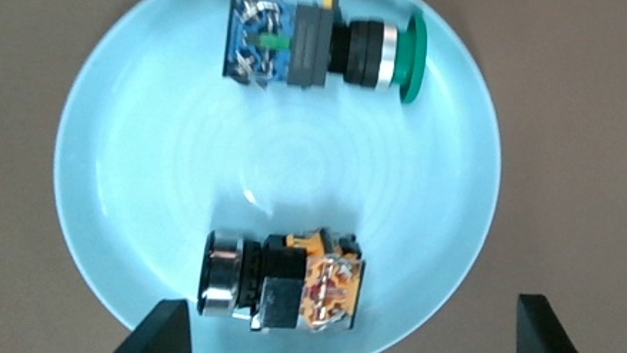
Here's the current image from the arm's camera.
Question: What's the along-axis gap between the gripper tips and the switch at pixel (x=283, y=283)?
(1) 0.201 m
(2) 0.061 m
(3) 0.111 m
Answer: 2

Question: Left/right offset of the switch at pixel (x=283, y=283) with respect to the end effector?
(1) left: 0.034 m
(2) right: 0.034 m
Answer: 1

